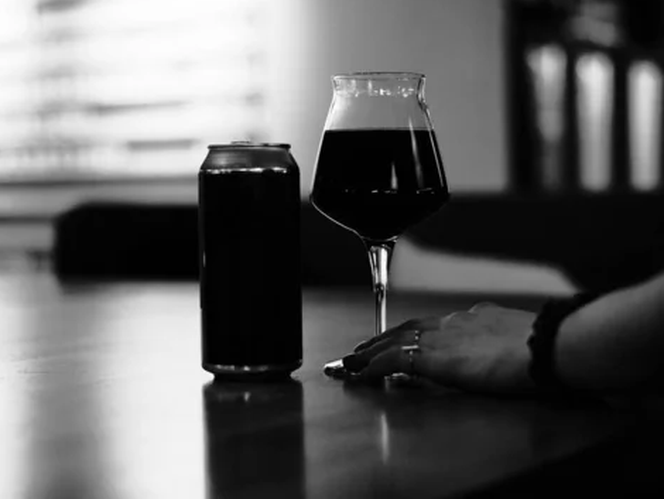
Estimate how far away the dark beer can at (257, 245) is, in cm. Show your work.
Endpoints: (249, 142), (248, 375)
Real size ≈ 18.6 cm
Size in the image = sqrt((249 - 248)^2 + (375 - 142)^2) = 233 px
Focal length ≈ 1130 px
Depth = focal length * real size / size in the image = 1130 * 18.6 / 233 = 90.2 cm
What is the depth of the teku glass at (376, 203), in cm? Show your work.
Endpoints: (423, 82), (376, 326)
Real size ≈ 21.2 cm
Size in the image = sqrt((423 - 376)^2 + (326 - 82)^2) = 248 px
Depth = focal length * real size / size in the image = 1130 * 21.2 / 248 = 96.6 cm
